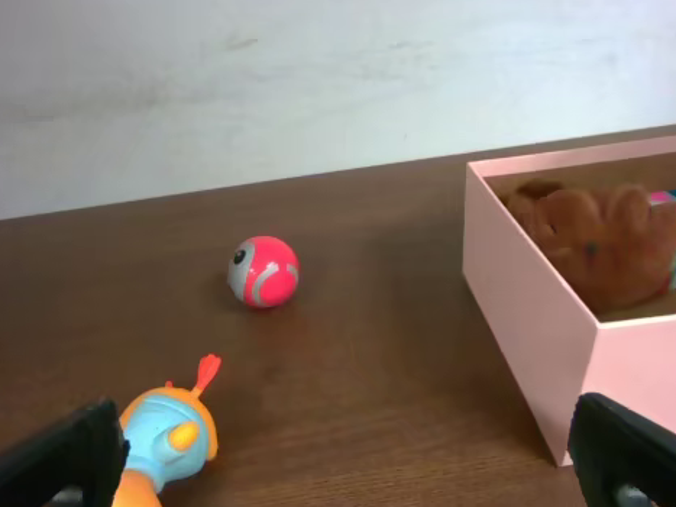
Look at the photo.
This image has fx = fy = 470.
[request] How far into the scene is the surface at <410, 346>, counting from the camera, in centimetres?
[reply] The depth is 34.5 centimetres.
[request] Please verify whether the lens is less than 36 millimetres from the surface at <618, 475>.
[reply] no
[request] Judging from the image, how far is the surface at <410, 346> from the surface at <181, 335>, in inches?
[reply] approx 7.3 inches
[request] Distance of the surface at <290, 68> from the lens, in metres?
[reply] Approximately 0.559 metres.
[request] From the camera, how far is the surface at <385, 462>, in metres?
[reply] Somewhere near 0.270 metres.
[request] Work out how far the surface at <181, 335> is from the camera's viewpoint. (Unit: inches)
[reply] Approximately 15.3 inches.
